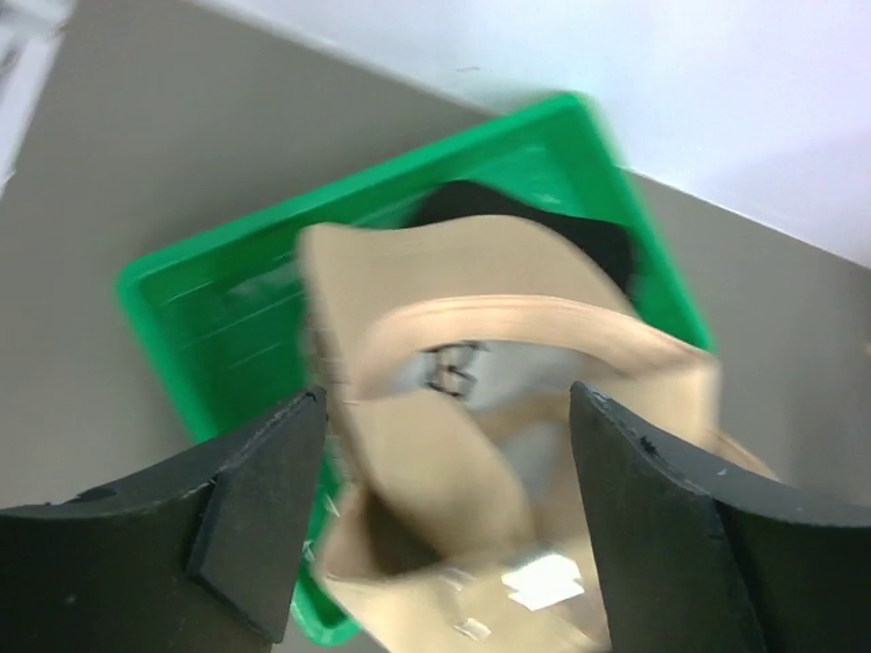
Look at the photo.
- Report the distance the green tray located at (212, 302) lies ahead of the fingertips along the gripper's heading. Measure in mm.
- 157 millimetres.
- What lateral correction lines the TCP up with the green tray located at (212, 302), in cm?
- 15.5 centimetres to the left.
